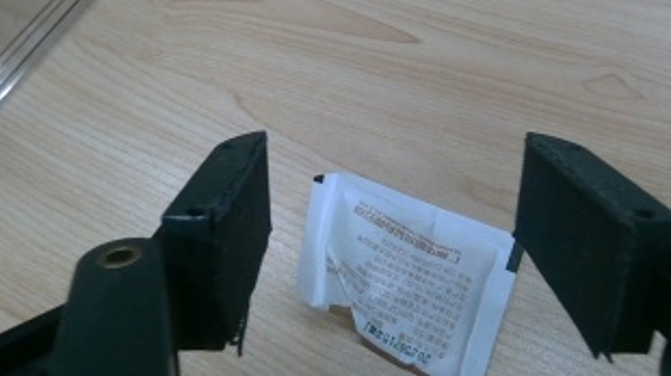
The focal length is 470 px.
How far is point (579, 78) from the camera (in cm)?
17.4
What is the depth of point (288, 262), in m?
0.148
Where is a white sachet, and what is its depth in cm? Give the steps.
Pixel: (408, 262)
Opposite edges: (304, 246), (500, 320)
Span in pixels = sqrt((500 - 304)**2 + (320 - 246)**2) = 210 px
True span ~ 6.0 cm
Distance = focal length * true span / span in pixels = 470 * 6.0 / 210 = 13.4 cm
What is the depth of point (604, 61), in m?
0.177
